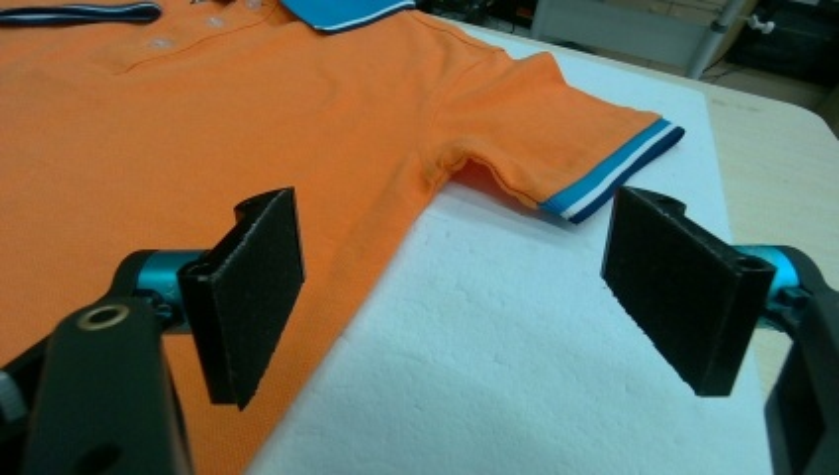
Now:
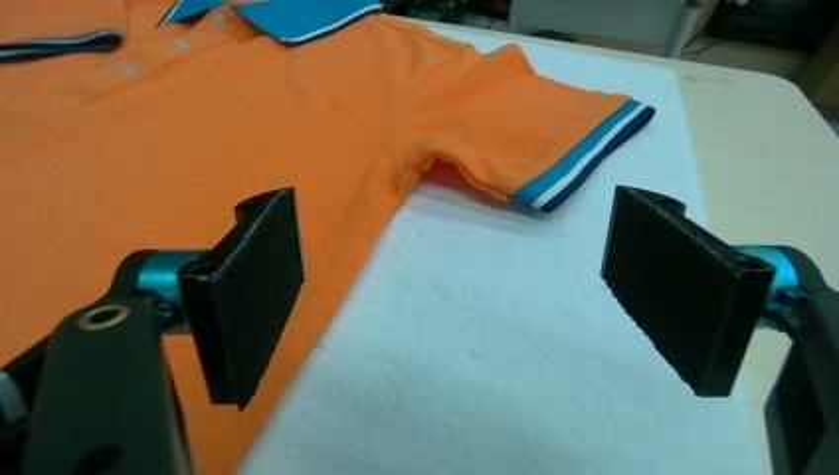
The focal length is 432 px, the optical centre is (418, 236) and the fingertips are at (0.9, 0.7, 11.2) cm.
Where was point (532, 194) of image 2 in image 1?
[561, 204]
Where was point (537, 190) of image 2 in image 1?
[566, 201]
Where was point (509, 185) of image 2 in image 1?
[539, 192]
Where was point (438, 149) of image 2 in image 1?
[471, 150]
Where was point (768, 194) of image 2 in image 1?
[792, 225]
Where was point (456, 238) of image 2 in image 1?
[483, 241]
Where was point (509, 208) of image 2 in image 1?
[537, 216]
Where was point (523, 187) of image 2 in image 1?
[553, 195]
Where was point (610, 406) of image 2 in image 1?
[631, 422]
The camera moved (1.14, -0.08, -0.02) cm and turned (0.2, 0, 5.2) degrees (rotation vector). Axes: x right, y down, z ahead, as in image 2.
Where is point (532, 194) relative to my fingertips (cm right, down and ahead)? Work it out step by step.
Same point in image 1: (561, 204)
Lens distortion: small
Corrected for the turn = (561, 204) rotated by (-0.2, 0, -5.2) degrees = (558, 193)
Disparity in x = 558 − 532 = 26 px
Pixels from centre = 558 − 418 = 140 px
Depth = (focal length × move right − pixels from centre × move ahead) / disparity = (432 × 1.14 − 140 × (-0.02)) / 26 = (492.48 − (-2.8)) / 26 = 495.28 / 26 = 19.0 cm
Right of the camera = (x − centre x) × depth / focal length = (532 − 418) × 19.0 / 432 = 5.0 cm
Down from the camera = (y − centre y) × depth / focal length = (194 − 236) × 19.0 / 432 = -1.8 cm
From the fingertips = (right, down, depth) − fingertips = (5.0, -1.8, 19.0) − (0.9, 0.7, 11.2) = (4.1, -2.5, 7.8) cm
Between the fingers? no
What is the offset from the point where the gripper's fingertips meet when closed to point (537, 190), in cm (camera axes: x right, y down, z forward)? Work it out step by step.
Same point in image 1: (566, 201)
Lens distortion: small
Corrected for the turn = (566, 201) rotated by (-0.2, 0, -5.2) degrees = (562, 189)
Disparity in x = 562 − 537 = 25 px
Pixels from centre = 562 − 418 = 144 px
Depth = (focal length × move right − pixels from centre × move ahead) / disparity = (432 × 1.14 − 144 × (-0.02)) / 25 = (492.48 − (-2.88)) / 25 = 495.36 / 25 = 19.8 cm
Right of the camera = (x − centre x) × depth / focal length = (537 − 418) × 19.8 / 432 = 5.5 cm
Down from the camera = (y − centre y) × depth / focal length = (190 − 236) × 19.8 / 432 = -2.1 cm
From the fingertips = (right, down, depth) − fingertips = (5.5, -2.1, 19.8) − (0.9, 0.7, 11.2) = (4.6, -2.8, 8.6) cm
Between the fingers? no
